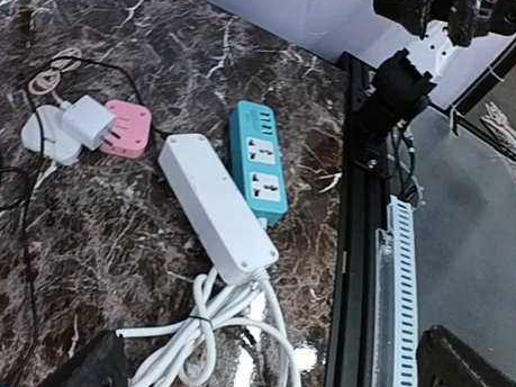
direction to move the pink adapter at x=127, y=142 to reach the blue charger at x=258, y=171, left or right: right
In camera directions, the plug at x=88, y=120 must be moved to the blue charger at x=258, y=171 by 16.5 cm to the right, 5.2 cm down and 7.7 cm forward.
